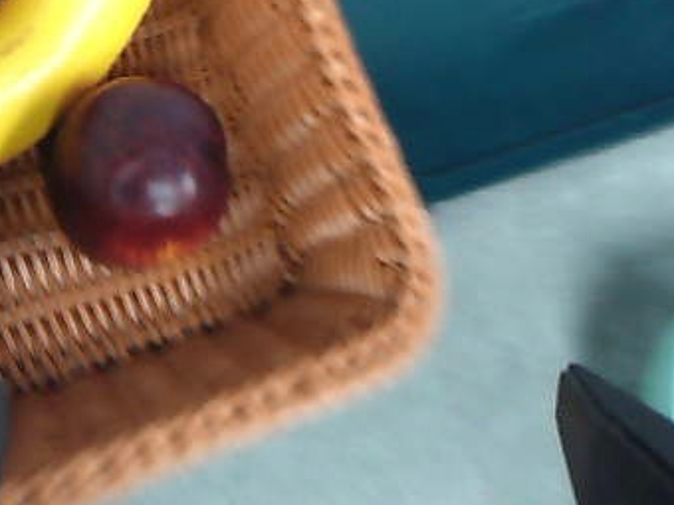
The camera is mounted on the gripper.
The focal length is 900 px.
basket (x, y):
(312, 278)
